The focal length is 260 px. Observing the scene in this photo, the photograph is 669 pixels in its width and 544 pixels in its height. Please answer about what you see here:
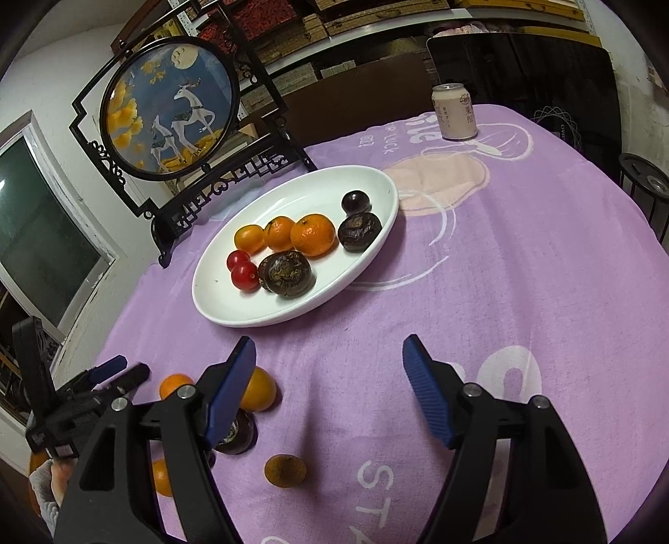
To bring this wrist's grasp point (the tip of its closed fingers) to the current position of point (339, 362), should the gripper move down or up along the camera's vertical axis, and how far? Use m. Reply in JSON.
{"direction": "down", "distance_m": 0.027}

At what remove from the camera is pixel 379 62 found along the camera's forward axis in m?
0.753

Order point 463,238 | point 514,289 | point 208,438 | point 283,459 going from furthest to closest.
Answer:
point 463,238
point 514,289
point 283,459
point 208,438

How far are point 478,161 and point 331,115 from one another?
892mm

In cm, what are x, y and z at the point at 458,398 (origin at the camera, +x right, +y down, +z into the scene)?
(4.3, 4.2, 7.1)

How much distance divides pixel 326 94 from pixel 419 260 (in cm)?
101.9

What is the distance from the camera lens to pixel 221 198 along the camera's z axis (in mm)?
513

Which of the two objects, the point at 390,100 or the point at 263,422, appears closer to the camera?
the point at 263,422

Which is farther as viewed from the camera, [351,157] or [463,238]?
[351,157]

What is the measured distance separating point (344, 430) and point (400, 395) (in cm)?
4.1

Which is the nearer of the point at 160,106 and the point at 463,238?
the point at 463,238

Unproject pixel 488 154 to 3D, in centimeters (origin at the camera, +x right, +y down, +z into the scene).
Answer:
(21.4, -16.3, 27.6)

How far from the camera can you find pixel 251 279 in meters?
0.252

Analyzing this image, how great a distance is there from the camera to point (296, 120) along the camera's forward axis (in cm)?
100.1

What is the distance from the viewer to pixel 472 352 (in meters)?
0.140

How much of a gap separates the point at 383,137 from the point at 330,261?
0.341 meters

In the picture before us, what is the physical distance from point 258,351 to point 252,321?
41 mm

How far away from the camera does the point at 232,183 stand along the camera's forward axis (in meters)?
0.497

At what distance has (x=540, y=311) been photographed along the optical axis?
0.425 feet

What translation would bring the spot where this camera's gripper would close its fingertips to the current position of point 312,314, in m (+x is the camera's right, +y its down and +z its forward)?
(-0.017, -0.002, 0.089)

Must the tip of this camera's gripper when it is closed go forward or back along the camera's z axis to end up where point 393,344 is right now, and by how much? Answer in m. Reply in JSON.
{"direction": "forward", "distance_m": 0.041}

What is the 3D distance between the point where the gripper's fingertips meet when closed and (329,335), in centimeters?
6.9

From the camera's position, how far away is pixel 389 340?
174 millimetres

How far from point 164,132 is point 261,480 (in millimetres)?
558

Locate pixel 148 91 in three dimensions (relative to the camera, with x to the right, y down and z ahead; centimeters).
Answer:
(-34.8, -34.6, 30.0)

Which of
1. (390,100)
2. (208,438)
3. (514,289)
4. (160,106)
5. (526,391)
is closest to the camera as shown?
(208,438)

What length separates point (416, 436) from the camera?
0.395 feet
